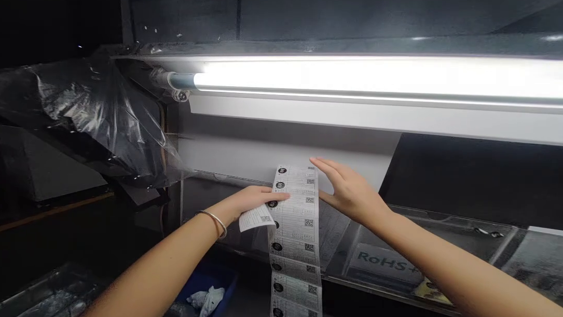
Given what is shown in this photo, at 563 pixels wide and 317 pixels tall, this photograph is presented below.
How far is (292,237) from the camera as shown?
29.6 centimetres

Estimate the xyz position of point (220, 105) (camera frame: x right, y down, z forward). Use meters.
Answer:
(-0.107, -0.123, 0.273)

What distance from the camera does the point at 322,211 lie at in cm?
43.3

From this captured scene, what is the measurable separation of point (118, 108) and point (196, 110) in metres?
0.11

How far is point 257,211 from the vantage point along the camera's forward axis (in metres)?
0.27

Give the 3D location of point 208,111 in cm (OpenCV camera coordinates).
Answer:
(-13.3, -11.3, 28.0)

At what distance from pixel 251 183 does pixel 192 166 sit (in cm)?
18.7

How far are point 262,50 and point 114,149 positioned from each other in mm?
276

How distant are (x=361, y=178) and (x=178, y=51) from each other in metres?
0.36

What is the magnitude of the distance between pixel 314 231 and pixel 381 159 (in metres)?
0.26

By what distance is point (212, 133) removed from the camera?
0.42 metres

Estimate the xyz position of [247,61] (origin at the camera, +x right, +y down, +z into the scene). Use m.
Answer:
(-0.038, -0.143, 0.175)

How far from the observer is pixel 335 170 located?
11.43 inches

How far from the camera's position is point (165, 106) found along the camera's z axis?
0.38 metres

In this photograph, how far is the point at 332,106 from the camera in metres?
0.27

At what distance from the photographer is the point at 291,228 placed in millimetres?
295

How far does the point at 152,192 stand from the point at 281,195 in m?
0.33

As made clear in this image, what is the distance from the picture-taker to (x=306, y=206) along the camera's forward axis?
30.7 cm
